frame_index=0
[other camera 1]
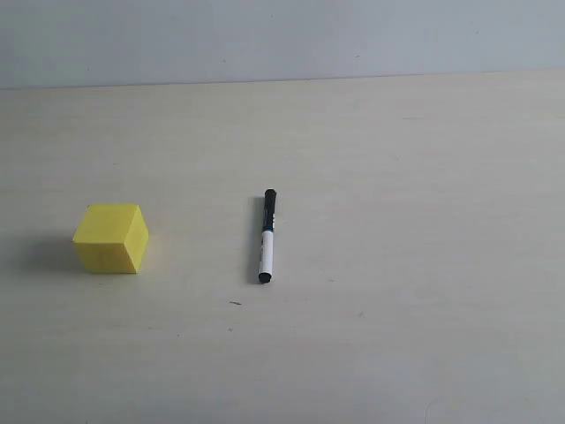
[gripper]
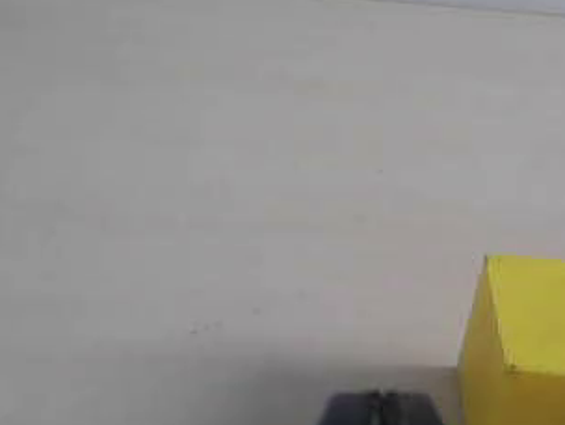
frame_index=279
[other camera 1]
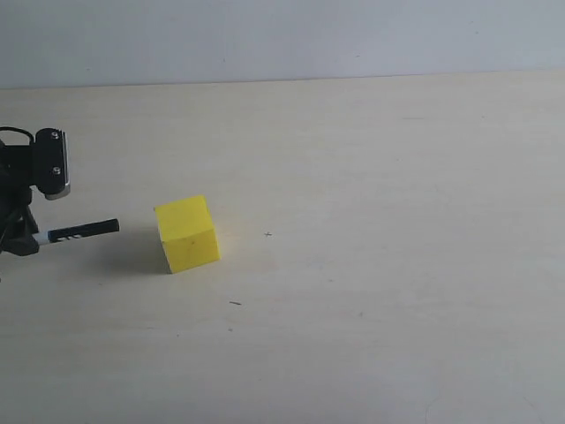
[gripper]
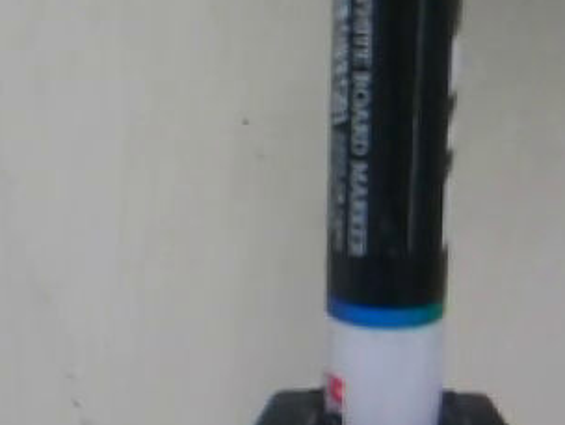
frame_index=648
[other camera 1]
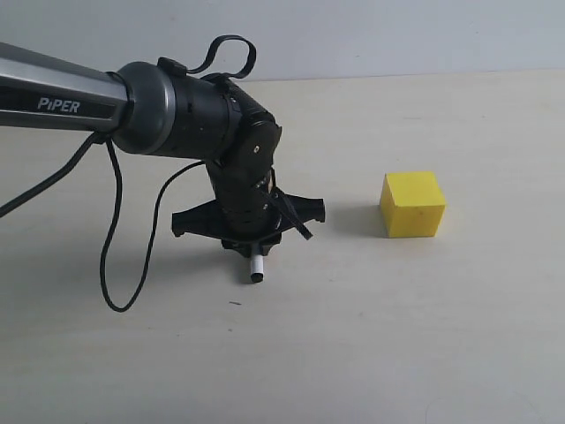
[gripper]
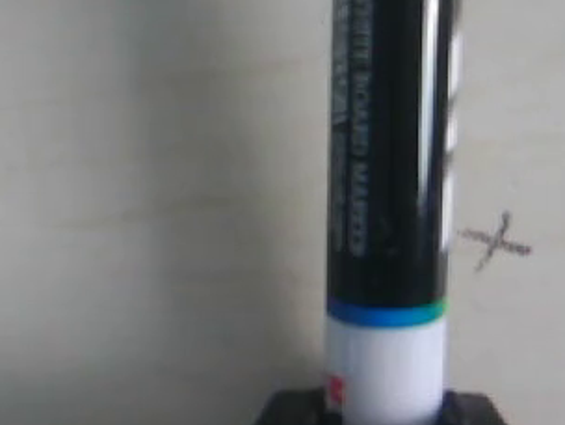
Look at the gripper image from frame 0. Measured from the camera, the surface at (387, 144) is 514 millimeters away.
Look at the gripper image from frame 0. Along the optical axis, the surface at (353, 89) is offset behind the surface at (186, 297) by 164 millimeters.
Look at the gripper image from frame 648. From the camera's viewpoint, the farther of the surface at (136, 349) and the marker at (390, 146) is the surface at (136, 349).
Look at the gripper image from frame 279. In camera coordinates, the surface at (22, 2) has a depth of 171 millimeters.
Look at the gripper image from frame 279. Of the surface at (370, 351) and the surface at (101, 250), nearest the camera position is the surface at (370, 351).
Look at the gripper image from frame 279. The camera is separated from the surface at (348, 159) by 98 millimeters.
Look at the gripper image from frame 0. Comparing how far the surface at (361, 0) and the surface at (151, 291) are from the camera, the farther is the surface at (361, 0).
